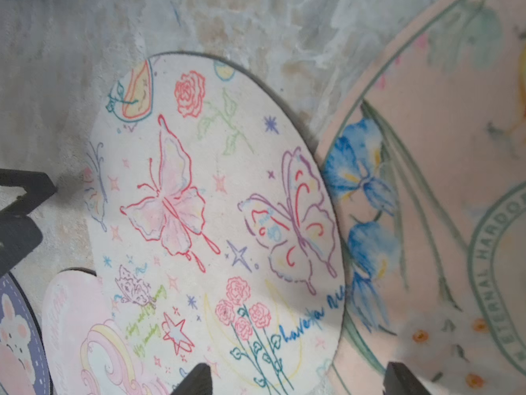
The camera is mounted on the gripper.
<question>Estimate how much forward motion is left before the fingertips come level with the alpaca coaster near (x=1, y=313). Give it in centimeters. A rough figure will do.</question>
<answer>about 15 centimeters</answer>
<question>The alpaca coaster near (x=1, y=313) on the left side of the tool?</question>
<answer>yes</answer>
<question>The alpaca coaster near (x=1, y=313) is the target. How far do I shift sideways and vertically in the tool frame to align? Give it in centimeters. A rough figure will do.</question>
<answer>left 33 centimeters, then down 13 centimeters</answer>
